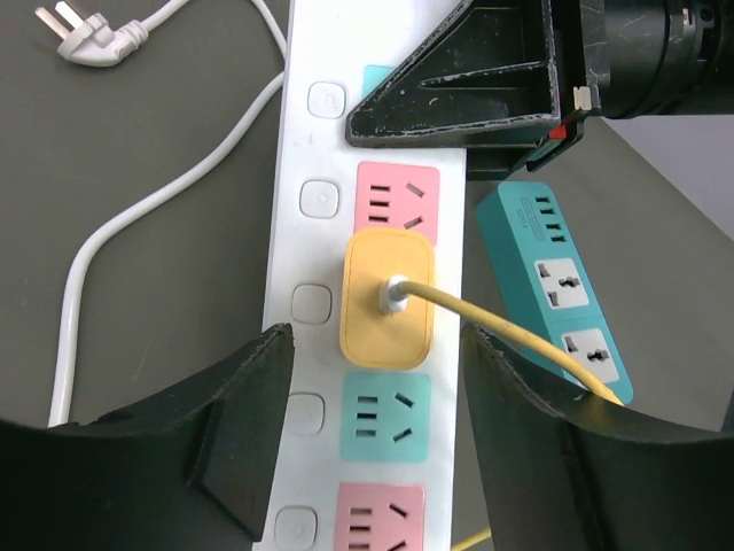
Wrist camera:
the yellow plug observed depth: 14 centimetres
